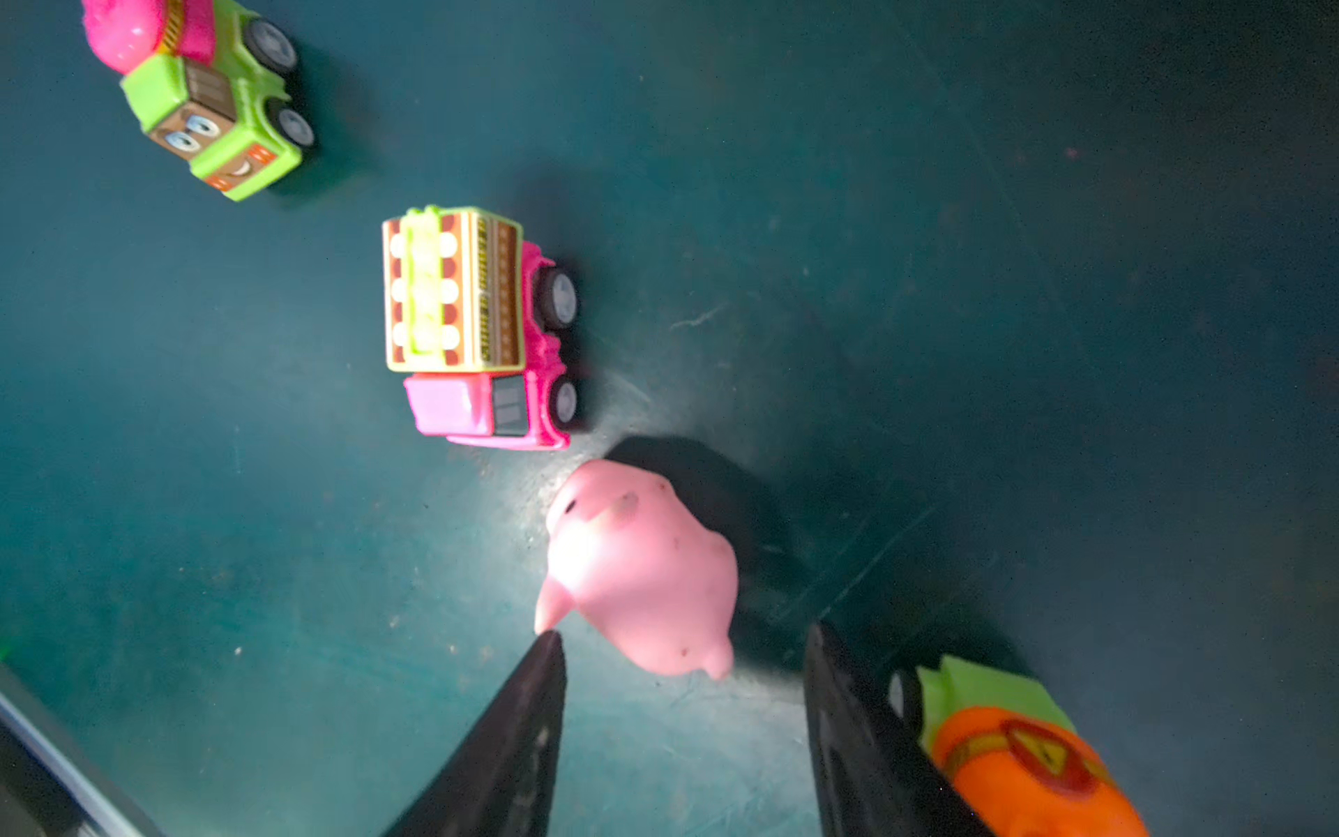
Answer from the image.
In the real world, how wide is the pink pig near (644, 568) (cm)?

3.9 cm.

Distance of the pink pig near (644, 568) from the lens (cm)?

8.9 cm.

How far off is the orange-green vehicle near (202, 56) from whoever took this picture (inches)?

4.7 in.

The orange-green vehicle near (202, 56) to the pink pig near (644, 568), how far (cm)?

16.1 cm.

